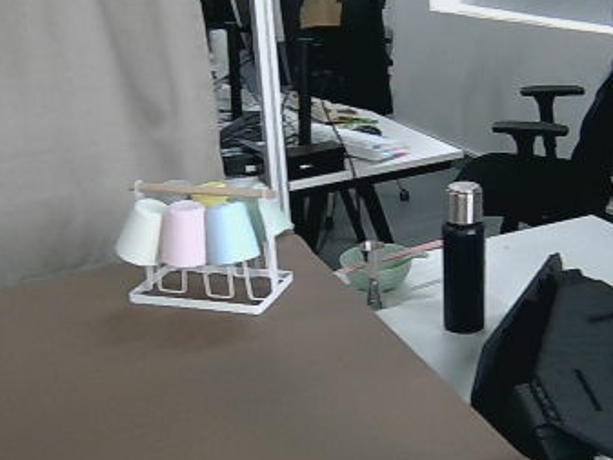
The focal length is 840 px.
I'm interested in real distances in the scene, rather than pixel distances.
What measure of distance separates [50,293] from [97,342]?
0.230 m

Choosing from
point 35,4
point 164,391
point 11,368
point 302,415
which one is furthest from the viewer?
point 35,4

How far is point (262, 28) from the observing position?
56.88 inches

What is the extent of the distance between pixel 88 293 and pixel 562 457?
32.05 inches

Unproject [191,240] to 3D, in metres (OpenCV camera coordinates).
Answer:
(-0.168, 0.016, 1.253)

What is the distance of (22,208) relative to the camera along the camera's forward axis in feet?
6.651

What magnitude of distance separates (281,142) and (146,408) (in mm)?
617

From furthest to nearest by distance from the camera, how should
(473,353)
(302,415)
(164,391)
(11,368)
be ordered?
(473,353)
(11,368)
(164,391)
(302,415)

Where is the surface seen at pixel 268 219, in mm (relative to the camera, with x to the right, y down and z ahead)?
(-59, -17, 1315)

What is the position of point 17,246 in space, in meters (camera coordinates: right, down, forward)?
(-0.686, 0.039, 2.044)

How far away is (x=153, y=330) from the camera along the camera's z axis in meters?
1.251

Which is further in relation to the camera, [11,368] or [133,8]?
[133,8]

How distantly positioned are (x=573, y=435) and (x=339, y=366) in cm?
31.9

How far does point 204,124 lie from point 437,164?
0.699 m

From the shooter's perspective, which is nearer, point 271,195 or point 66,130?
point 271,195

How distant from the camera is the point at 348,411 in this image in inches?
39.38

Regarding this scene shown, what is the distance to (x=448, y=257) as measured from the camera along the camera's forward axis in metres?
1.343

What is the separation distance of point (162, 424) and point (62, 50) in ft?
4.006

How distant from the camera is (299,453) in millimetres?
931

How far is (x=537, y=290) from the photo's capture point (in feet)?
3.731

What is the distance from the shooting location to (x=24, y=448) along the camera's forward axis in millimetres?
994

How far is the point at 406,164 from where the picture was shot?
2350 millimetres

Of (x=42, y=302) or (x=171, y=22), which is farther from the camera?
(x=171, y=22)
